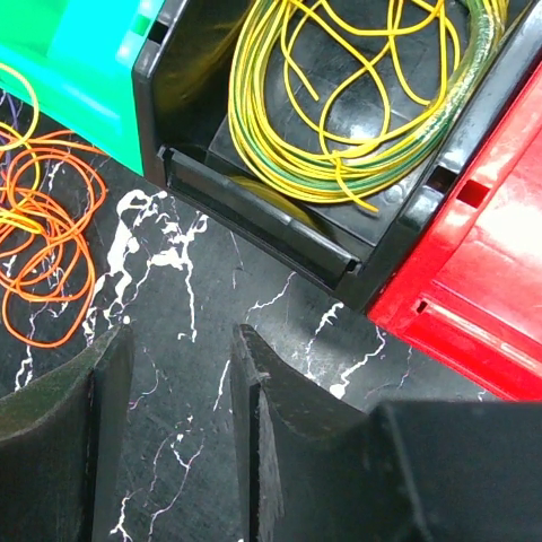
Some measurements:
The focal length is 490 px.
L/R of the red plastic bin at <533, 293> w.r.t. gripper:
Right.
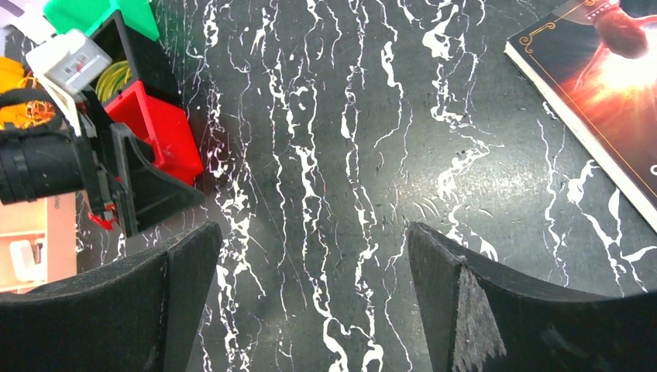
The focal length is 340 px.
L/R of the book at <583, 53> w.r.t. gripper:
Right.
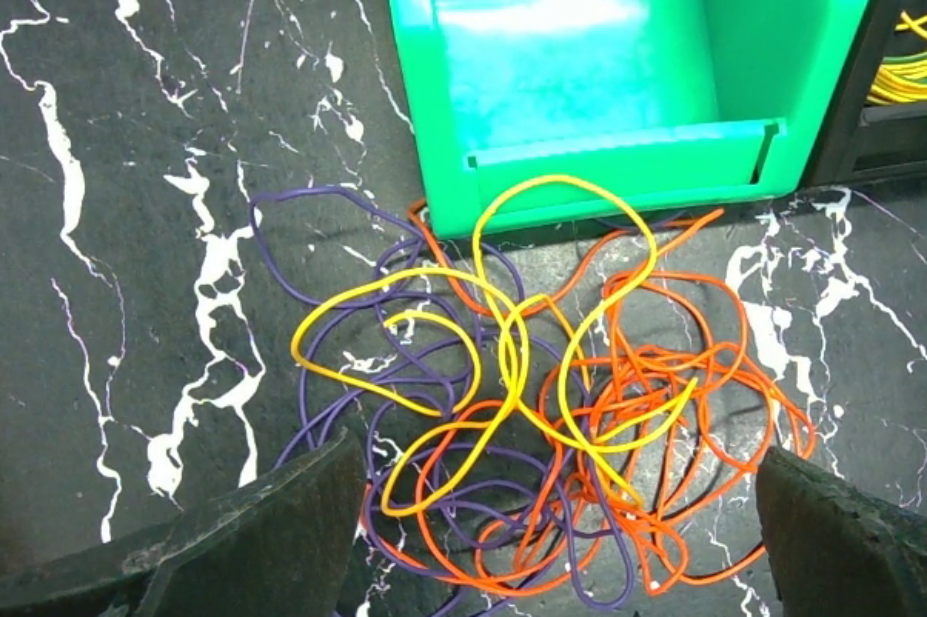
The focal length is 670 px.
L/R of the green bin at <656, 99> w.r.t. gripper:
Right.
